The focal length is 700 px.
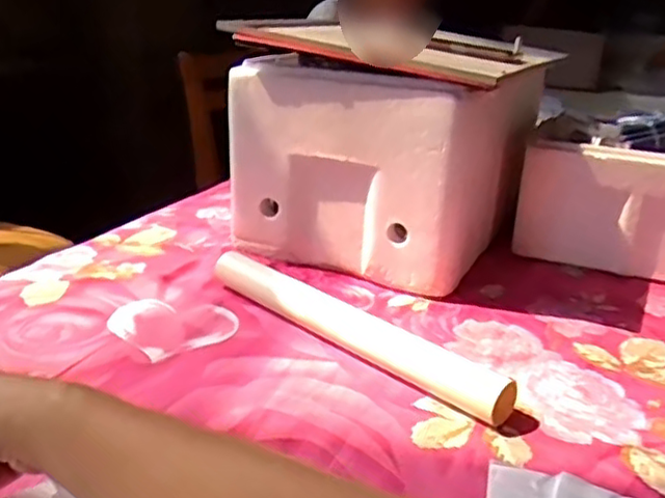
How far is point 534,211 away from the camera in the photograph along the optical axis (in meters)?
0.939

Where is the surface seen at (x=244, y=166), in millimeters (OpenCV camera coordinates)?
(-102, -96, 817)

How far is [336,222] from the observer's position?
2.624 ft

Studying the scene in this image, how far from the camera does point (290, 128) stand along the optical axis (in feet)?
2.520

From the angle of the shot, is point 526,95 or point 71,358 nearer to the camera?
point 71,358

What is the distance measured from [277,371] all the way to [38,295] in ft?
0.924

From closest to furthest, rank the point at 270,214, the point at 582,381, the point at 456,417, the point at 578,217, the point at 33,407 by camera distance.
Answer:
1. the point at 33,407
2. the point at 456,417
3. the point at 582,381
4. the point at 270,214
5. the point at 578,217

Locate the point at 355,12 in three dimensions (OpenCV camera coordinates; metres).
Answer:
(0.076, -0.765, 2.264)

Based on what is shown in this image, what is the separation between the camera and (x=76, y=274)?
0.763 meters

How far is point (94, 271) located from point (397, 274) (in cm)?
33.2

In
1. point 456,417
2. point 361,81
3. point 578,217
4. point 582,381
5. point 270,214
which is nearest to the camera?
point 456,417

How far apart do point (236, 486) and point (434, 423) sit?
1.002 ft

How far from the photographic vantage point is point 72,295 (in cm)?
72.5

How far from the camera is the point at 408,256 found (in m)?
0.760

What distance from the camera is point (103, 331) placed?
2.188ft

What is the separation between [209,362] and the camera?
24.70 inches

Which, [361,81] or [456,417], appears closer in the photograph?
[456,417]

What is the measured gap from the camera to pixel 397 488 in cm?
49.3

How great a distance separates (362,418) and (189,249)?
390 millimetres

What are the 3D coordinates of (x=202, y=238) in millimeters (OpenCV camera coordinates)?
(-168, -14, 905)

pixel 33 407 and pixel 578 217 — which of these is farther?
pixel 578 217

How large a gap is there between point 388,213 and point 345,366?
197mm

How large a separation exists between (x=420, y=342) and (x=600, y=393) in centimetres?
16.5
